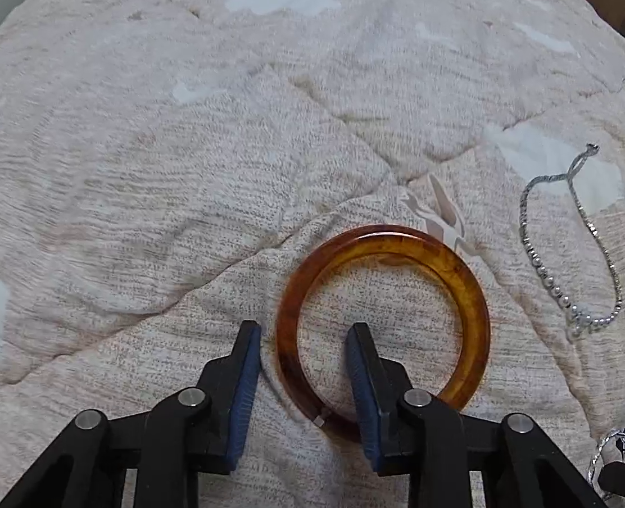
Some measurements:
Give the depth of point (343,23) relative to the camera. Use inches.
8.8 inches
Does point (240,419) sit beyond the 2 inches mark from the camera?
Yes
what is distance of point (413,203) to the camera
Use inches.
5.5 inches
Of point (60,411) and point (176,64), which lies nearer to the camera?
Point (60,411)
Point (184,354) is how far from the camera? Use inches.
4.1 inches
